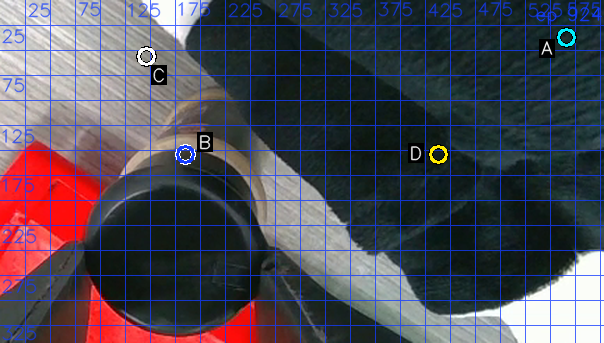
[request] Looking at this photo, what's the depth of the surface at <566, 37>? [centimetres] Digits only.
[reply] 8.6
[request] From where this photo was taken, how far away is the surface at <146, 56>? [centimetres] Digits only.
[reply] 21.8
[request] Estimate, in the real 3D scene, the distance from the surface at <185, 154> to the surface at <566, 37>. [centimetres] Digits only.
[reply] 8.6
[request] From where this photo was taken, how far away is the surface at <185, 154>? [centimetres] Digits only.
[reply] 14.5
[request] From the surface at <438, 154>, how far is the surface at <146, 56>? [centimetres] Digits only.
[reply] 12.1
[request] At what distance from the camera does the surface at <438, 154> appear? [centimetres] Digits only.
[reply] 14.2
